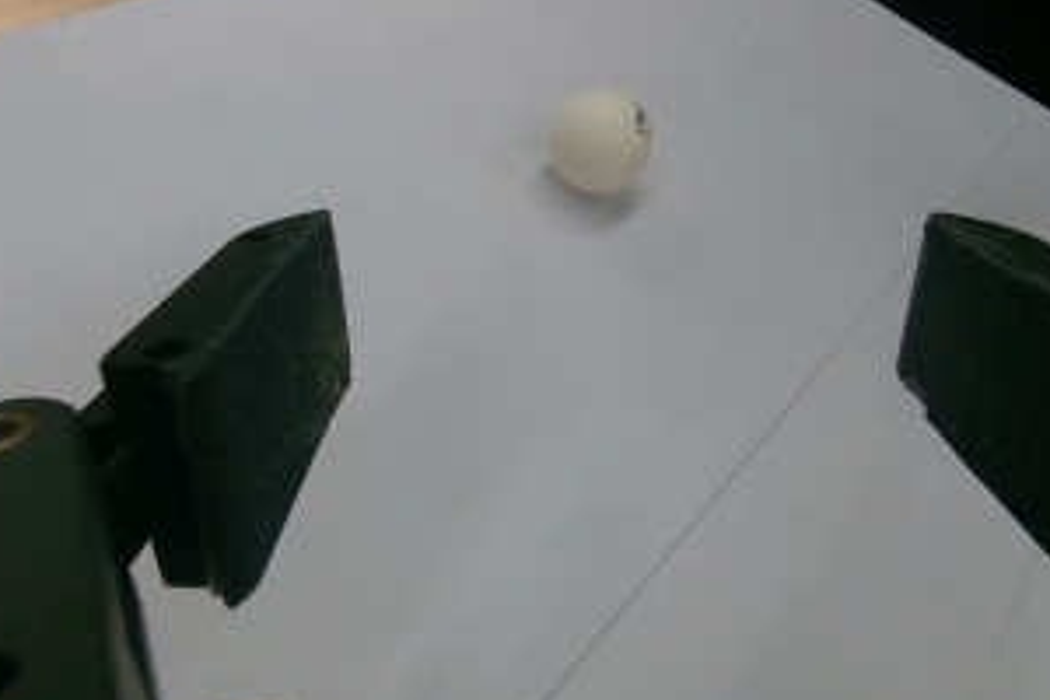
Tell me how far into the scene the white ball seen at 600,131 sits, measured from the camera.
27.6cm.

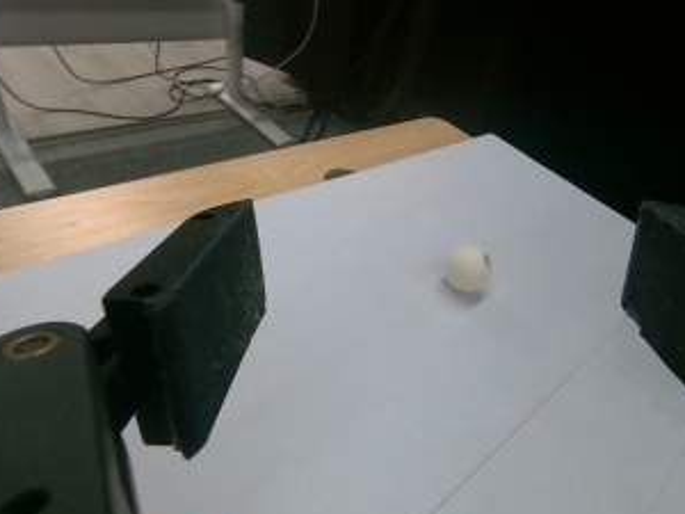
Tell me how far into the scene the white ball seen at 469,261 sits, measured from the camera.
40.7cm.

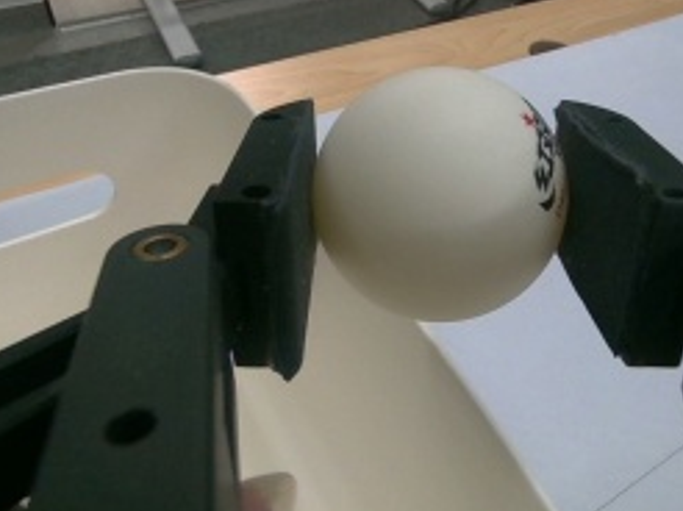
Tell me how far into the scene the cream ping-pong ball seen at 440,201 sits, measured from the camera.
9.3cm.

